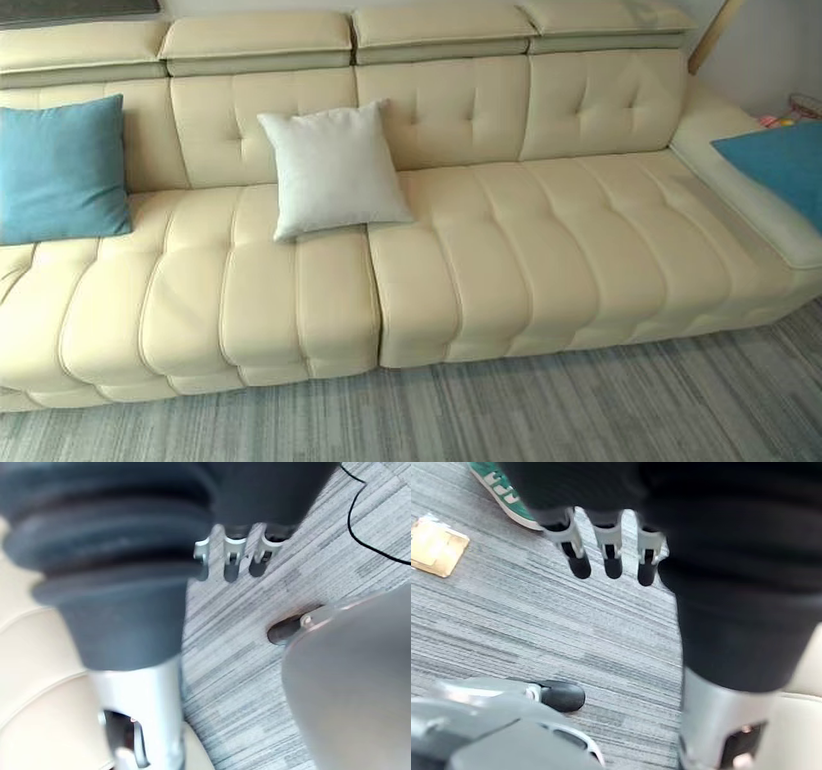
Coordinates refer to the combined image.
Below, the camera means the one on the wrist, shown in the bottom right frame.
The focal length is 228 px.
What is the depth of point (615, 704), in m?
0.560
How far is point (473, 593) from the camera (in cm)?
49.8
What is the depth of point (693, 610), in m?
0.071
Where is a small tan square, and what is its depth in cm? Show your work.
Position in the image: (428, 544)
Edges: (421, 568), (442, 524)
Span in the image = sqrt((442 - 421)**2 + (568 - 524)**2) = 49 px
True span ~ 10.6 cm
Distance = focal length * true span / span in the image = 228 * 10.6 / 49 = 49.3 cm
